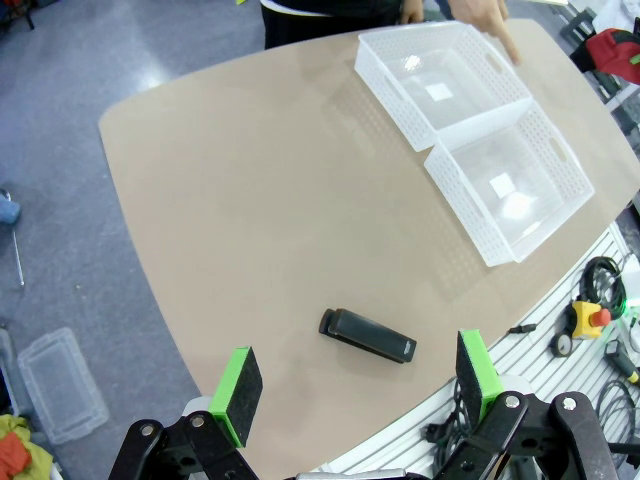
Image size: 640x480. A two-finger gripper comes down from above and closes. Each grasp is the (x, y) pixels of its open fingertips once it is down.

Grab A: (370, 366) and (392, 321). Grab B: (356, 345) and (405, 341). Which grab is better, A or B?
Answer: A

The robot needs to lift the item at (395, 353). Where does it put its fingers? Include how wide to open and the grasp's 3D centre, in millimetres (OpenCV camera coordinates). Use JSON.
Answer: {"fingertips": [[360, 356], [375, 318]], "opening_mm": 52, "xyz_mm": [58, 113, 439]}

